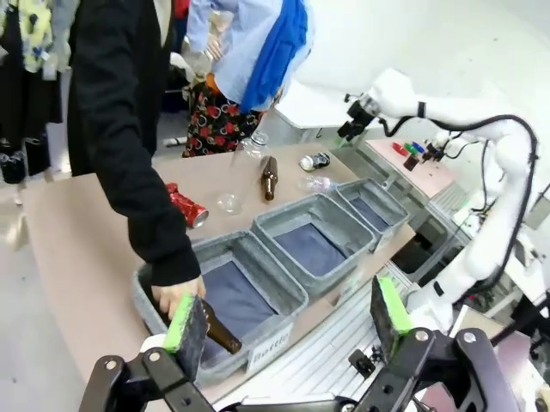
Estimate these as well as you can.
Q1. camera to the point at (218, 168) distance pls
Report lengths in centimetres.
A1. Roughly 93.9 cm from the viewpoint.

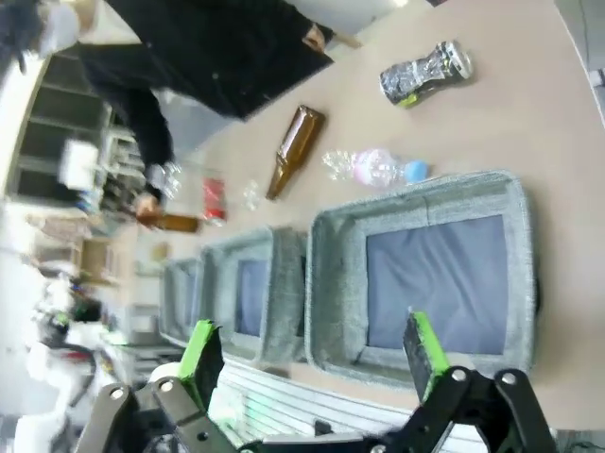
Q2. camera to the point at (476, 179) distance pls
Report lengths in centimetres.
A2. Roughly 31.1 cm from the viewpoint.

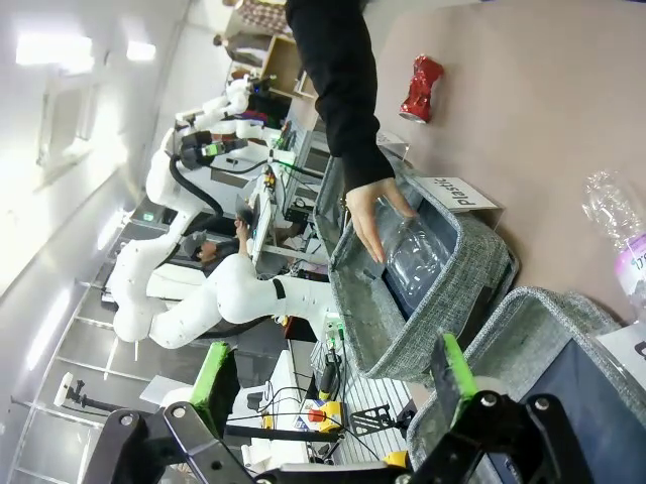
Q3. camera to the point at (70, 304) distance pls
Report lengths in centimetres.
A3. Roughly 307.4 cm from the viewpoint.

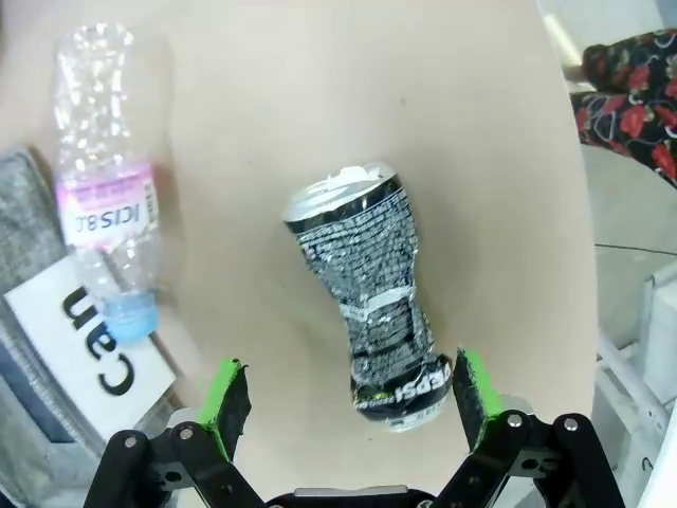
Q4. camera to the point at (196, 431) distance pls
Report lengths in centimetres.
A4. Roughly 9.1 cm from the viewpoint.

